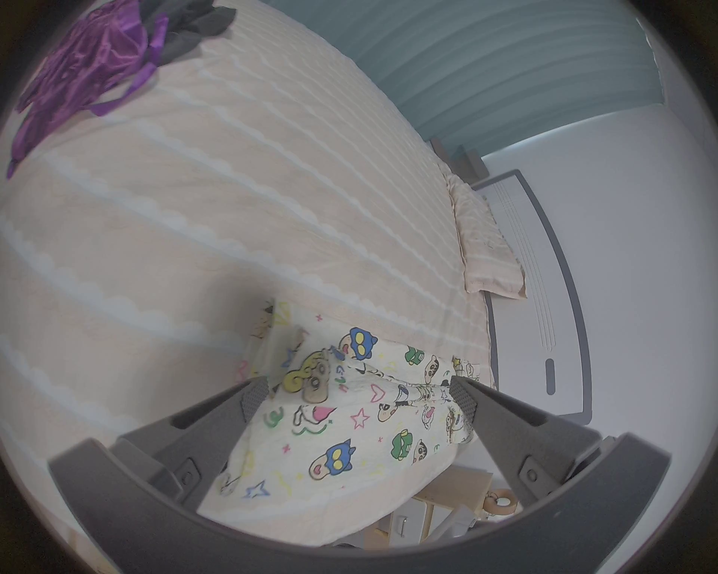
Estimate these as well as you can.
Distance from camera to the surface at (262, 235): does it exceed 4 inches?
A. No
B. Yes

B

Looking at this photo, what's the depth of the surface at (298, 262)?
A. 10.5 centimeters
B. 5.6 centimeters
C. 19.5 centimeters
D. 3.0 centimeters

C

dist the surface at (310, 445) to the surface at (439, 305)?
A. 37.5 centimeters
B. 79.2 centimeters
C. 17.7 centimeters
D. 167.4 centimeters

A

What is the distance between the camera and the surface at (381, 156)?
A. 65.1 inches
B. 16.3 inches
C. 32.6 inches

B

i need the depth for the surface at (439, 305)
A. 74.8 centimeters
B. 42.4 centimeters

B

